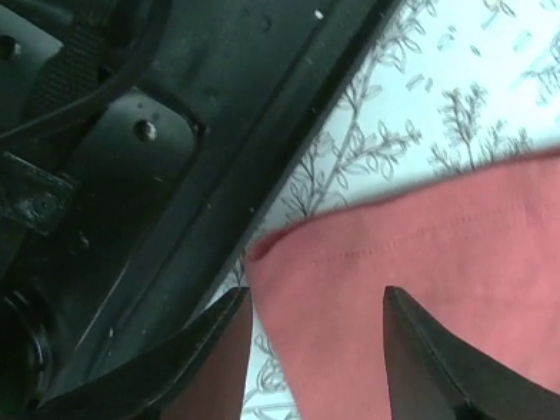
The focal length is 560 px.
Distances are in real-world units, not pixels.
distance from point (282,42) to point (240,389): 9.6 cm
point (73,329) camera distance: 18.0 cm
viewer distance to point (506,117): 17.0 cm
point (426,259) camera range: 18.2 cm
